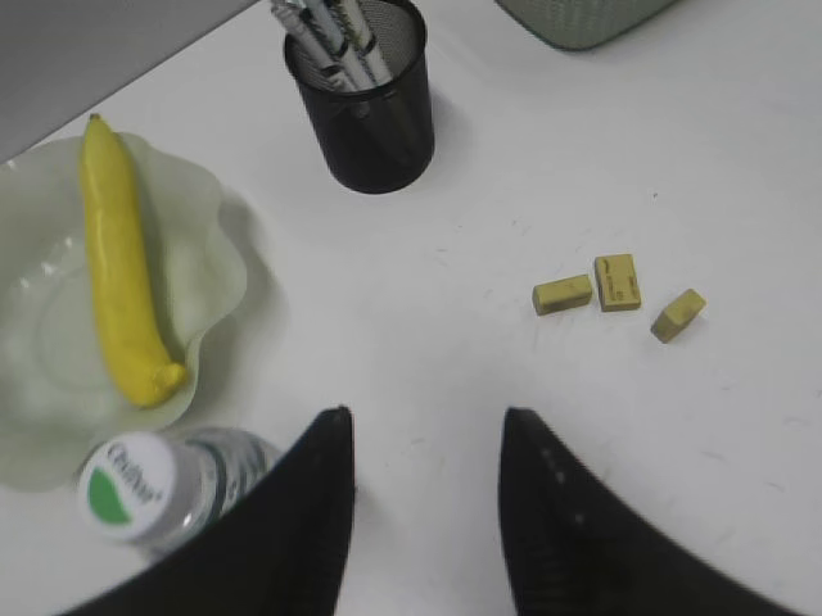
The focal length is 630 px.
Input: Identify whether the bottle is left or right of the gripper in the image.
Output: To center on the bottle, the arm must translate left.
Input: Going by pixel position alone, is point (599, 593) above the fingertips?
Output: No.
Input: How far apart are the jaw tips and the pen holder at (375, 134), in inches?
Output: The pen holder at (375, 134) lies roughly 11.3 in from the fingertips.
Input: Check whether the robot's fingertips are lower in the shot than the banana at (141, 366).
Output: Yes.
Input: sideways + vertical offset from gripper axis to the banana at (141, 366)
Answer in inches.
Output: To center the banana at (141, 366) on the tool axis, the gripper moves 5.9 in left and 3.5 in down.
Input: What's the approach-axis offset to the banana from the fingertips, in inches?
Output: The fingertips would come level with the banana after a forward move of 8.1 in.
